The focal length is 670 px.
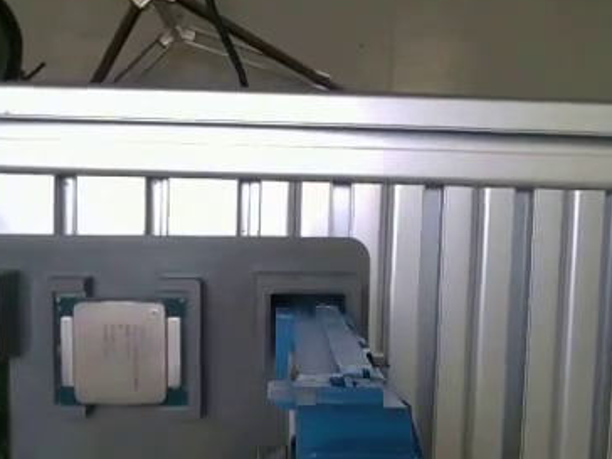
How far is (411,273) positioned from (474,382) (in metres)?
0.056

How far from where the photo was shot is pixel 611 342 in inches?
11.77

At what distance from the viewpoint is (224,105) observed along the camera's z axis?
28.5 centimetres

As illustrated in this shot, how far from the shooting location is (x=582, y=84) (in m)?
1.130

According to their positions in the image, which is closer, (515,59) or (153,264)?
(153,264)

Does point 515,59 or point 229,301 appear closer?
point 229,301

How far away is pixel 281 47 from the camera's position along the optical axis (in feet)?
3.574

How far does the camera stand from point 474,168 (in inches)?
11.58

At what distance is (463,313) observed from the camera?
29.3 centimetres

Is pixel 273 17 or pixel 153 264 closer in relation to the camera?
pixel 153 264

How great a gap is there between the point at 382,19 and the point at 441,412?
91.8cm

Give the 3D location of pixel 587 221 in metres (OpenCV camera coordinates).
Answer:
(0.124, -0.003, 0.298)

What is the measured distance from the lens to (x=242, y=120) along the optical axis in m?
0.285

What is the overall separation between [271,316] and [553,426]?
137 millimetres

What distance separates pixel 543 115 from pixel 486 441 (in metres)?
0.145

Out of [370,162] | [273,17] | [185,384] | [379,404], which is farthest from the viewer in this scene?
[273,17]

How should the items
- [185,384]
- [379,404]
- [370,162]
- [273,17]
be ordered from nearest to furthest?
[379,404]
[185,384]
[370,162]
[273,17]

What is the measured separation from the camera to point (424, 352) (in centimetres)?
29.2

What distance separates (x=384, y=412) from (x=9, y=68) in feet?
3.413

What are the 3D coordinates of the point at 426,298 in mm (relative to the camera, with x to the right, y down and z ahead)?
(52, 30, 293)

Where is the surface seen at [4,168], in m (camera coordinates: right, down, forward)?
(-0.128, -0.026, 0.278)

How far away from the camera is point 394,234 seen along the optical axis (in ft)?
0.956

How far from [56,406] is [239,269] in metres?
0.094
